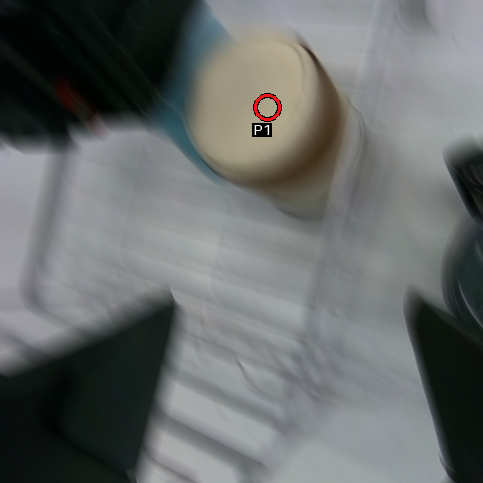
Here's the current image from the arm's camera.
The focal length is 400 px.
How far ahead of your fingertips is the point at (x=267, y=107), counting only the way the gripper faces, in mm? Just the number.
67
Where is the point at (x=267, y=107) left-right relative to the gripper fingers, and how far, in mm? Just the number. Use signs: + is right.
-10
